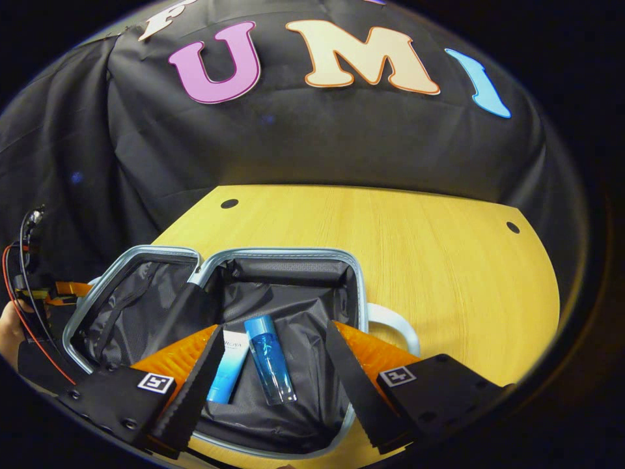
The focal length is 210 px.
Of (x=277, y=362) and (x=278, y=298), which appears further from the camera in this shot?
(x=278, y=298)

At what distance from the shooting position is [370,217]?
504 millimetres

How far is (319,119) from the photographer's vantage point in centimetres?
48.5

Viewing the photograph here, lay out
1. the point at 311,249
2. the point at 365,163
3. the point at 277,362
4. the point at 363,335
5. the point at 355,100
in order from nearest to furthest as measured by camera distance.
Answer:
the point at 363,335 → the point at 277,362 → the point at 311,249 → the point at 355,100 → the point at 365,163

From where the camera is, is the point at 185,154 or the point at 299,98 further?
the point at 185,154

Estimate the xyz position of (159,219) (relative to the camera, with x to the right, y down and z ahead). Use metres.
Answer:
(-0.705, -0.085, 0.783)

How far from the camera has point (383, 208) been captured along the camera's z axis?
53.3 cm

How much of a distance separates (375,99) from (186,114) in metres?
0.573

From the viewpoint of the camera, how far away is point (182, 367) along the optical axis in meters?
0.067

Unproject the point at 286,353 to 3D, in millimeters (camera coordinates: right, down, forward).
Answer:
(-27, 183, 242)

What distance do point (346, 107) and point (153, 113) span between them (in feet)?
2.141

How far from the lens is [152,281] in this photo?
11.69 inches

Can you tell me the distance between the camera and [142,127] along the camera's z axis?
499mm

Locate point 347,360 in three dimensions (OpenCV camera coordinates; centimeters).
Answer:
(2.3, 7.6, 9.4)

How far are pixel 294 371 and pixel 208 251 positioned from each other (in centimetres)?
34.3

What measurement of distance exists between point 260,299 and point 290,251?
10.0 cm

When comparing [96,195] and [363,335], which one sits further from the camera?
[96,195]

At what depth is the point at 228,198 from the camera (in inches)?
24.76

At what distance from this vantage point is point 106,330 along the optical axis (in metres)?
0.191

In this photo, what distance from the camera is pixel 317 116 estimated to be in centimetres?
48.0

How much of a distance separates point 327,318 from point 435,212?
45.1 centimetres

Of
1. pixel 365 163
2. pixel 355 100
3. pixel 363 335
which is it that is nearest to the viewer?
pixel 363 335

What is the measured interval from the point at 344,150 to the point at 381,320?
0.493 m
